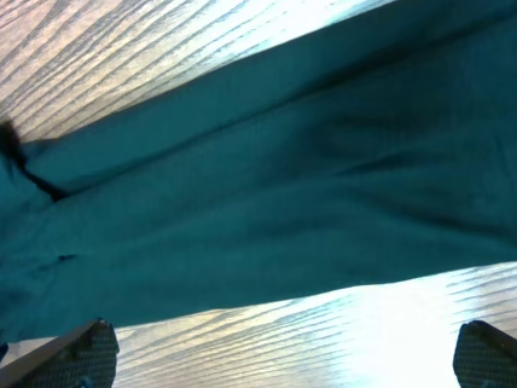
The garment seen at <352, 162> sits 19.4 centimeters from the gripper's fingertips.
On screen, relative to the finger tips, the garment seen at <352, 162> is higher.
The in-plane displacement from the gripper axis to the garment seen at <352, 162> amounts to 4.5 centimeters right and 2.1 centimeters down.
